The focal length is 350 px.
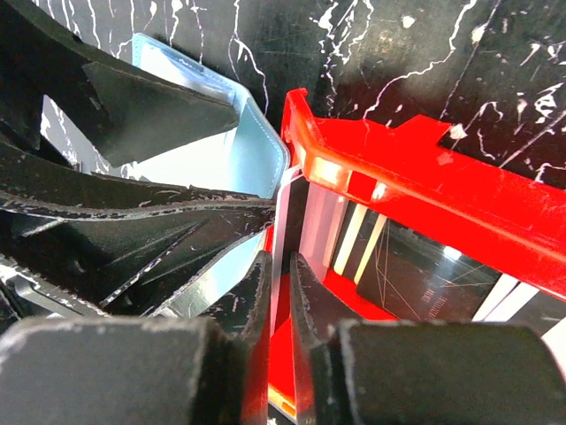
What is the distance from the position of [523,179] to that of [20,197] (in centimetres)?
15.9

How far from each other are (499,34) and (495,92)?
0.020m

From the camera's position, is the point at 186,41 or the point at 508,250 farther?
the point at 186,41

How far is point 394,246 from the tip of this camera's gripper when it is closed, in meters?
0.061

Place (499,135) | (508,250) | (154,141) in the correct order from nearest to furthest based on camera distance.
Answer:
(508,250) < (499,135) < (154,141)

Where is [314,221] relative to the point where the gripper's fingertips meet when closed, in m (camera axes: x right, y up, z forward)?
(0.014, 0.017, 0.005)

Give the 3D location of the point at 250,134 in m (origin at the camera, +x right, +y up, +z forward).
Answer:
(-0.019, 0.042, 0.180)

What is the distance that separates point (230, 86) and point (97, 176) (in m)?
0.110

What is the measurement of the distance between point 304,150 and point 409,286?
4.25 inches

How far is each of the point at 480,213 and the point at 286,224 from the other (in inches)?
2.72

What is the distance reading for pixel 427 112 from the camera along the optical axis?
5.77 inches

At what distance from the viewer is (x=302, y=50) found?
166 millimetres

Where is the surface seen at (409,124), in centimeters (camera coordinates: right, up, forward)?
(5.2, 3.9, 14.8)

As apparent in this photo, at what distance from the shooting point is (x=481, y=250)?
8.1 cm

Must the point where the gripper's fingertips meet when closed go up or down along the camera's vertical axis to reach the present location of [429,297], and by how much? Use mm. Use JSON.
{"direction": "down", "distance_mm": 21}

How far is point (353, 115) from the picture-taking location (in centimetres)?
16.5

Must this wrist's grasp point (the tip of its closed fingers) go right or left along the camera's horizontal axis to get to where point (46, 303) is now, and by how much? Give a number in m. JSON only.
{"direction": "left", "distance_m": 0.075}

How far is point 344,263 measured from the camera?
0.650 feet

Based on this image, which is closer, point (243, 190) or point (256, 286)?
point (256, 286)

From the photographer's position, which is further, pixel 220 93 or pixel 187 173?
pixel 187 173

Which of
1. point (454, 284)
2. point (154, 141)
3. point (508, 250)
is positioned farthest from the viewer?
point (154, 141)

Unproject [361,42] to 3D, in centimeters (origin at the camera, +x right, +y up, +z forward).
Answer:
(3.3, 7.6, 15.0)

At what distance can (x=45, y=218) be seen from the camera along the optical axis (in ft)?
0.314

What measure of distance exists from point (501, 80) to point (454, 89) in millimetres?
16

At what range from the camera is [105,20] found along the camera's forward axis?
236 millimetres

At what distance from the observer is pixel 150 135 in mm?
186

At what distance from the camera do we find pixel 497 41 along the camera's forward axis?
12.4 centimetres
